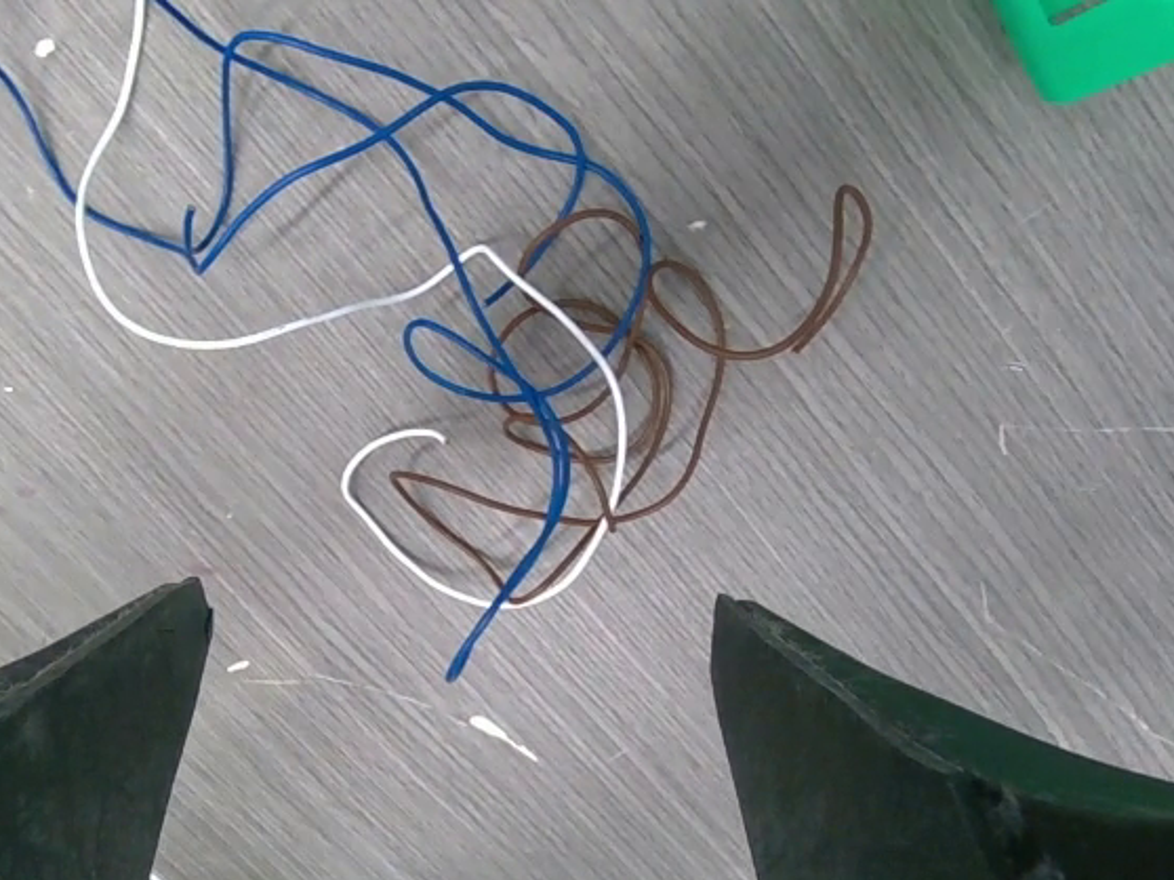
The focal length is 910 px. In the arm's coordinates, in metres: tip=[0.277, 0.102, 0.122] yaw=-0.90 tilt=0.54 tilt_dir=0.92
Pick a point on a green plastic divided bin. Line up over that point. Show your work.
Green plastic divided bin: at (1095, 43)
Where the gripper would land: (521, 433)
Offset right in the image ≈ 0.109 m
Offset up in the image ≈ 0.091 m
Image right, in the arm's axes = (cos(yaw), sin(yaw)) = (cos(-0.90), sin(-0.90)) = (0.622, -0.783)
Image up, in the arm's axes = (-sin(yaw), cos(yaw)) = (0.783, 0.622)
Move = offset right × image right + offset up × image up = 0.109 × (0.622, -0.783) + 0.091 × (0.783, 0.622) = (0.139, -0.029) m
Target = tip + move = (0.277, 0.102) + (0.139, -0.029) = (0.416, 0.073) m
Length of the move = √(0.139² + (-0.029)²) = 0.142 m
Lined up already (within 0.02 m)? 0.142 ≥ 0.02, so no
